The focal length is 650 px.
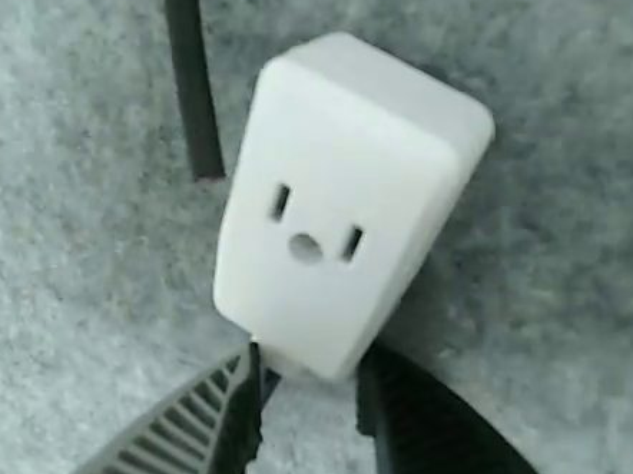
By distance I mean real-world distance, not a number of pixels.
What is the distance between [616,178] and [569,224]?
10 millimetres

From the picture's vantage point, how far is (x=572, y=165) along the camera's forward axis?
0.102m

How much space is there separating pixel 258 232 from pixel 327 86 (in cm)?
2.8

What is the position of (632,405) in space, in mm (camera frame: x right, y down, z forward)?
(55, 30, 114)

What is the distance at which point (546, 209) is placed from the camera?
10.6 centimetres

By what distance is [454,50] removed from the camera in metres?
0.101

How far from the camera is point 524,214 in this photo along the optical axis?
0.107 meters

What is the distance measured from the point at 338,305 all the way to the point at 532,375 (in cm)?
4.0

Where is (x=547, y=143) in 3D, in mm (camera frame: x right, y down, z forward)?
(36, -15, 102)

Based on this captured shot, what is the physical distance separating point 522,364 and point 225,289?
0.056 metres

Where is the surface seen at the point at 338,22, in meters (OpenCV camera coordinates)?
(0.004, -0.035, 0.106)

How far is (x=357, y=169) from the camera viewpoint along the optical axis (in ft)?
0.306

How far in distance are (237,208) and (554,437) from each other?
0.073 metres

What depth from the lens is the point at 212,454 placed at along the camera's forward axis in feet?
0.306

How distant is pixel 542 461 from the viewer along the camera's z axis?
0.124 metres

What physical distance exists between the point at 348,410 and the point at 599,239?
0.205 feet

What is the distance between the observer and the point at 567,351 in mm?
114

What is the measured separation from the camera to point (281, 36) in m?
0.110
